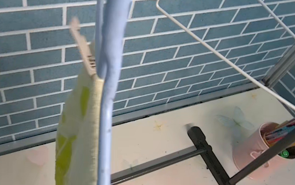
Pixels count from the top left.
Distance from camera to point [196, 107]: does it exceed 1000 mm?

No

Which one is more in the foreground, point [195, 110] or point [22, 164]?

point [22, 164]

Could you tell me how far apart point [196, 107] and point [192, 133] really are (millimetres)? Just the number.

109

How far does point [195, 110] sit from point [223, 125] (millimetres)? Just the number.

89

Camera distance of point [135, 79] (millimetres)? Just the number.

600

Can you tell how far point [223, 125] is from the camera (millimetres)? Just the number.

783

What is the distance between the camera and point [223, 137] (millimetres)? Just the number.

756

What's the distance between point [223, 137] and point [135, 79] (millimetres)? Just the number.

323

